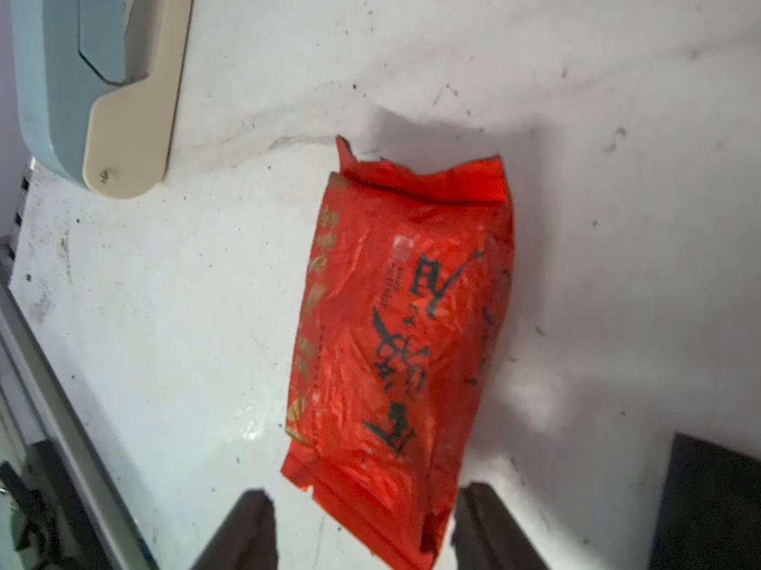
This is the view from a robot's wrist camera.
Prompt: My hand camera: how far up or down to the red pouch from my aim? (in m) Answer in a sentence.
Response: In the tool frame, the up-or-down offset from the tool line to the red pouch is 0.020 m up.

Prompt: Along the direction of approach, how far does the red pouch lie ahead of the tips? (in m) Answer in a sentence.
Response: The approach-axis offset between the TCP and the red pouch is 0.026 m.

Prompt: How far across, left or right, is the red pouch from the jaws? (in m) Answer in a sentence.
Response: To be in line with the red pouch, the fingertips should slide 0.010 m right.

